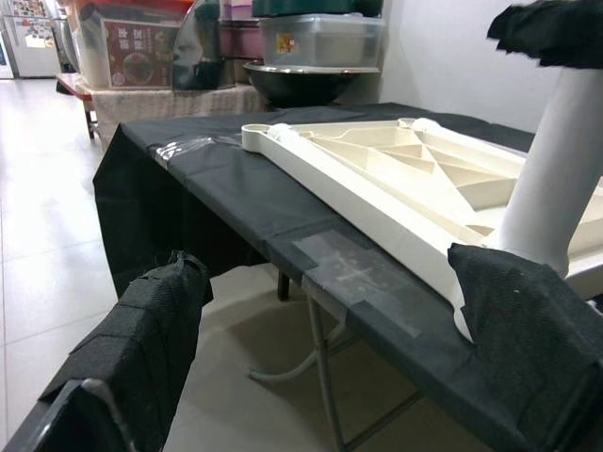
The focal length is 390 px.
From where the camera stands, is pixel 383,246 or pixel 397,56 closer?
pixel 383,246
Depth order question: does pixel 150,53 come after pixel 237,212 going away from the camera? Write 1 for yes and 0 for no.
1
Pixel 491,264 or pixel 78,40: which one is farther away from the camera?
pixel 78,40
